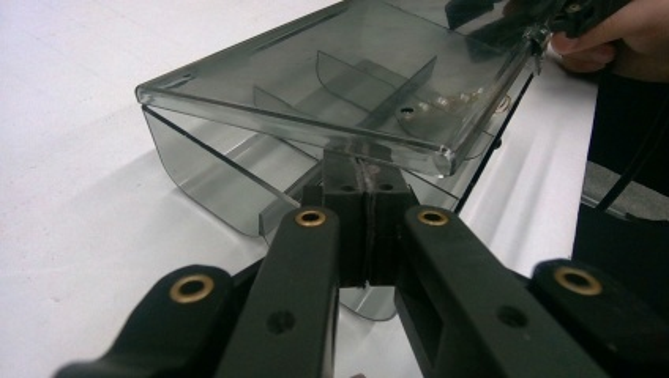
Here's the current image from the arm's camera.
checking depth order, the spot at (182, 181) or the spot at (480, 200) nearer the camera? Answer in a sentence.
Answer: Between the spot at (480, 200) and the spot at (182, 181), the nearer to the camera turns out to be the spot at (182, 181).
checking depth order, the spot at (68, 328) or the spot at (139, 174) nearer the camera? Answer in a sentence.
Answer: Between the spot at (139, 174) and the spot at (68, 328), the nearer to the camera turns out to be the spot at (68, 328).
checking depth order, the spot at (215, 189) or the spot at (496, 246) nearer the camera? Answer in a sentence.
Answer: Between the spot at (496, 246) and the spot at (215, 189), the nearer to the camera turns out to be the spot at (215, 189).
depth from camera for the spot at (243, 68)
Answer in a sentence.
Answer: Seen from the camera, the spot at (243, 68) lies at a depth of 15.7 cm.
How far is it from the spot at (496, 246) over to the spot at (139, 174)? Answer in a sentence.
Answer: The vector from the spot at (496, 246) to the spot at (139, 174) has a length of 18.2 cm.
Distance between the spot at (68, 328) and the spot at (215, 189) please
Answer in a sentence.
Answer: The estimated distance from the spot at (215, 189) to the spot at (68, 328) is 7.0 cm.
